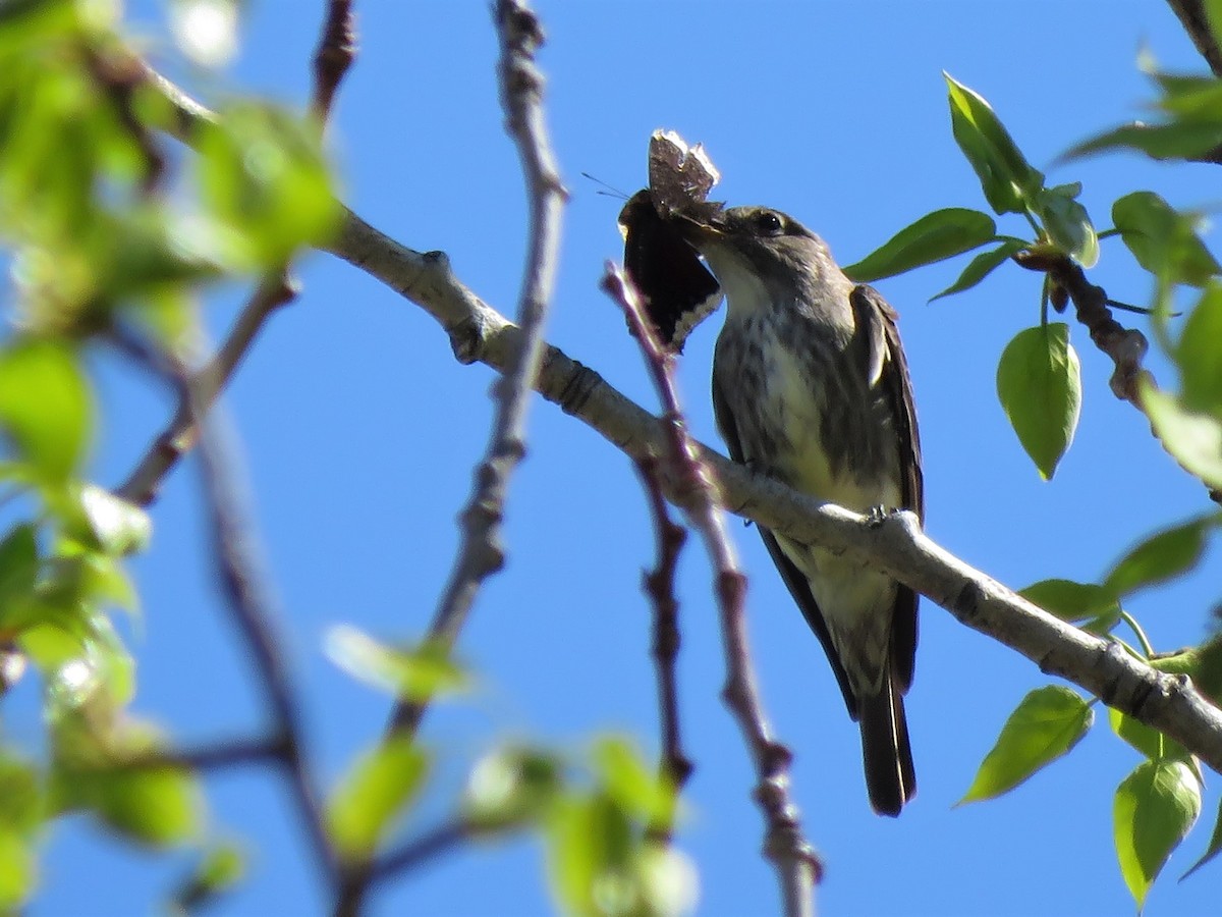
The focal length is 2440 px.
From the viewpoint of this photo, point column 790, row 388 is 66.0 centimetres away.
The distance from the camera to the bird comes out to 66.0 centimetres.
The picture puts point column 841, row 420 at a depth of 66.1 centimetres.
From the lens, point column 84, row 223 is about 29.8 centimetres away.
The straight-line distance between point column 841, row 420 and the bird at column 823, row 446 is 0.9 centimetres.
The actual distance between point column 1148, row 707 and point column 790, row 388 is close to 21.1 centimetres.
